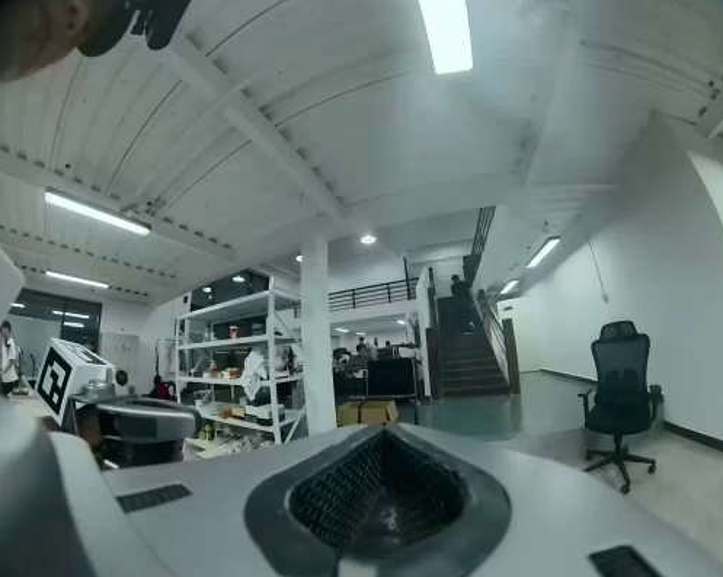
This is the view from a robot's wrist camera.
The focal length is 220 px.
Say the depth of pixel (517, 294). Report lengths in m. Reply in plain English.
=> Somewhere near 5.0 m.
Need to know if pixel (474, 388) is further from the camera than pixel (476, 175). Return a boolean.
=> True
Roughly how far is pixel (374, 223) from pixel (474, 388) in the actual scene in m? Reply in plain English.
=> Somewhere around 3.2 m.
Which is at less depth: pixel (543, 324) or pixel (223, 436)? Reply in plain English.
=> Going with pixel (223, 436).
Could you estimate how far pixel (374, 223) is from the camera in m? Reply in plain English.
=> Looks like 2.5 m.
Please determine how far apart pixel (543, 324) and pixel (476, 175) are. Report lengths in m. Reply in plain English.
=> Close to 4.0 m.
